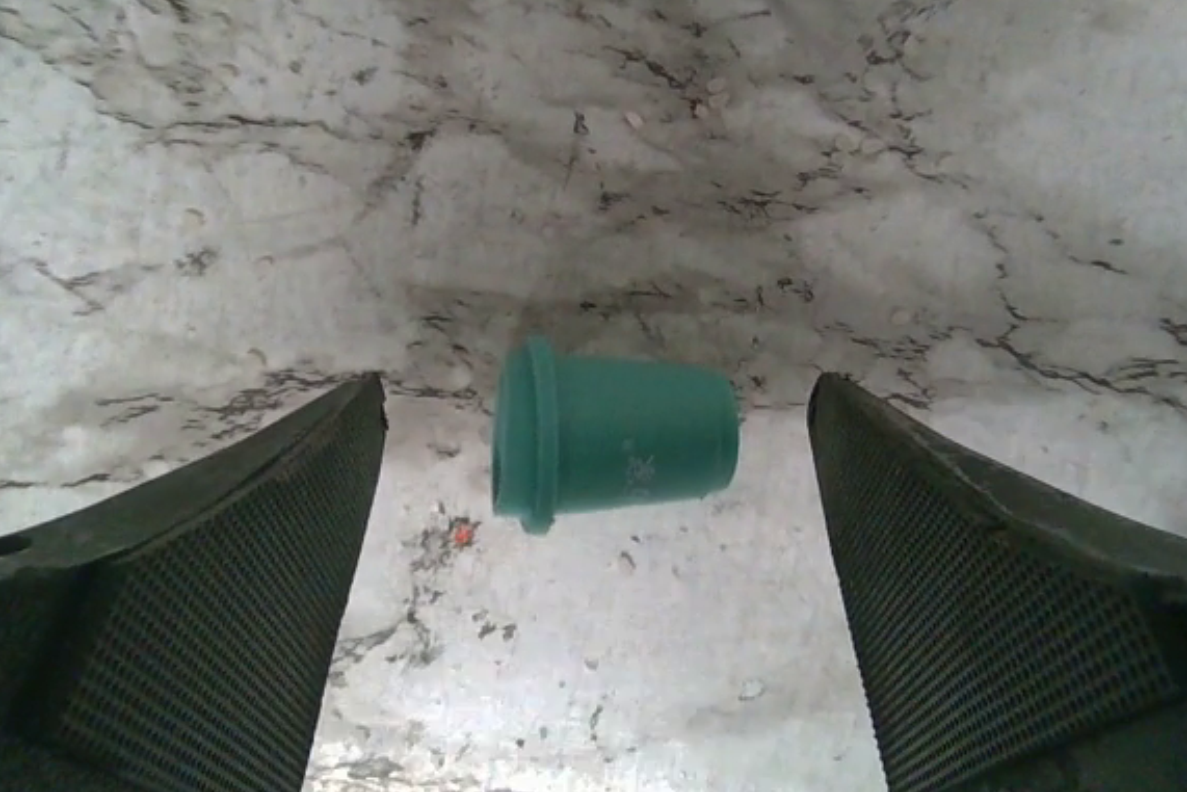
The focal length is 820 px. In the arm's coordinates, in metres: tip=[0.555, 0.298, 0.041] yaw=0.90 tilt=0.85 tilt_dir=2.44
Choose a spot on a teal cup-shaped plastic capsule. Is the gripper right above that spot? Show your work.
Teal cup-shaped plastic capsule: at (616, 437)
Going straight down, the gripper lands at: (579, 401)
Offset right in the image ≈ 0.007 m
Offset up in the image ≈ -0.005 m
Image right, in the arm's axes = (cos(yaw), sin(yaw)) = (cos(0.90), sin(0.90)) = (0.622, 0.783)
Image up, in the arm's axes = (-sin(yaw), cos(yaw)) = (-0.783, 0.622)
Move = offset right × image right + offset up × image up = 0.007 × (0.622, 0.783) + (-0.005) × (-0.783, 0.622) = (0.008, 0.002) m
Goal = tip + move = (0.555, 0.298) + (0.008, 0.002) = (0.563, 0.300) m
Distance to move = √(0.008² + 0.002²) = 0.008 m
Lined up (within 0.02 m)? 0.008 < 0.02, so yes
